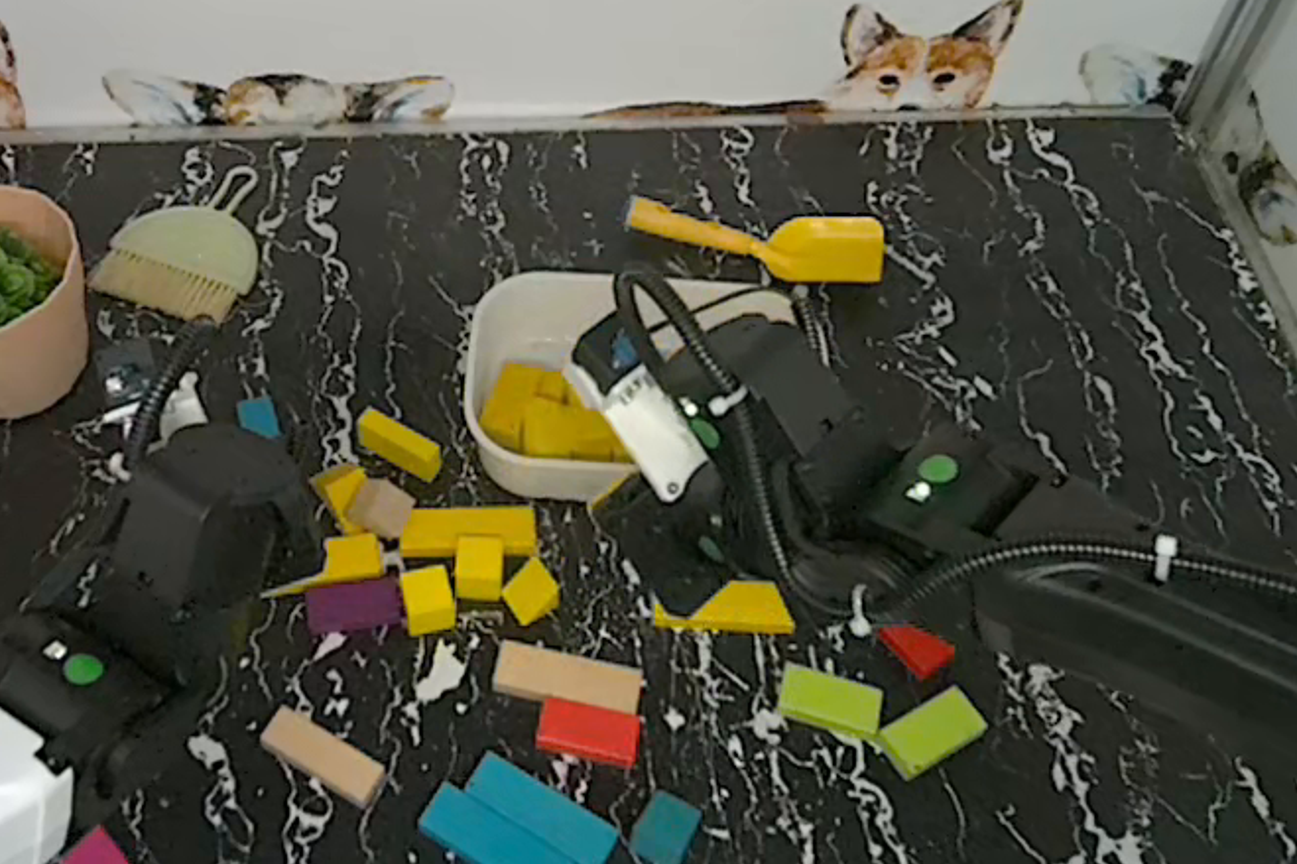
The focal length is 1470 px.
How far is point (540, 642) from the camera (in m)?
0.944
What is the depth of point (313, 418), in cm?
105.7
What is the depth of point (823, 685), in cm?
92.8
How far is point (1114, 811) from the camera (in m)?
0.877
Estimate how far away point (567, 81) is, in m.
1.258
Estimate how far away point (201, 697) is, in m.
0.613
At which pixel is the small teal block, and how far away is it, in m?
(666, 829), 0.857 m
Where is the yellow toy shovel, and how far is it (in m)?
(807, 248), 1.153 m
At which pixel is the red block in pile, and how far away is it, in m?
(567, 725), 0.904 m
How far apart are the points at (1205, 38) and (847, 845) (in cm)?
76.1
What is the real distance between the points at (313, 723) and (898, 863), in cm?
35.6
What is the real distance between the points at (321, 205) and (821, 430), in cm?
62.3
